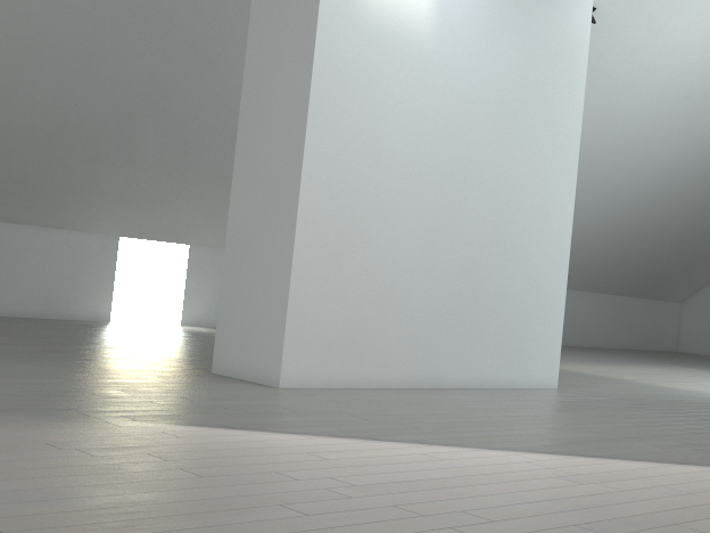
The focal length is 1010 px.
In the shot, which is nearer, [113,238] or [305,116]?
[305,116]

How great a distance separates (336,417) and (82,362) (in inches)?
85.6

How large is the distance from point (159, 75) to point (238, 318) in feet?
11.4

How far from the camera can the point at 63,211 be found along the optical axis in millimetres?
10177

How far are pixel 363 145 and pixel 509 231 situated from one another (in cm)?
151

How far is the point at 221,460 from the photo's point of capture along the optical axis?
3.47 metres

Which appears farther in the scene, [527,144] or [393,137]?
[527,144]

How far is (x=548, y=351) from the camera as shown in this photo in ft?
24.8

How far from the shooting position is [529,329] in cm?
740

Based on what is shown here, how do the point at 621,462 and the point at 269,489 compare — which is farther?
the point at 621,462

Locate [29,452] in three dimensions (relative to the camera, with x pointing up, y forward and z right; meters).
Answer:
(-0.59, 3.32, -1.04)

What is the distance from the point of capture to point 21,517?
2505mm

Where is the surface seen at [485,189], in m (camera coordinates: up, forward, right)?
(0.54, 7.00, 0.91)

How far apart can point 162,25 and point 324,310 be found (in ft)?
11.6

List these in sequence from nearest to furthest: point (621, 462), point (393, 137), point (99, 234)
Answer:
point (621, 462)
point (393, 137)
point (99, 234)

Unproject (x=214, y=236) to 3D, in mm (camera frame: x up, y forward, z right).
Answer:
(339, 11420, -1561)

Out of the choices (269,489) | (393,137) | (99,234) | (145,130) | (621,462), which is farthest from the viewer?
(99,234)

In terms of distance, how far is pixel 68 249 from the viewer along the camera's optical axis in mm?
10483

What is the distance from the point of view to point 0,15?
785 centimetres

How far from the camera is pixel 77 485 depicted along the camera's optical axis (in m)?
2.90

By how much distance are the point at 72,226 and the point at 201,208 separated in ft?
4.33

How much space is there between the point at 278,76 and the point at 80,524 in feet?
13.5

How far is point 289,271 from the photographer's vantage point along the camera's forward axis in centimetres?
594
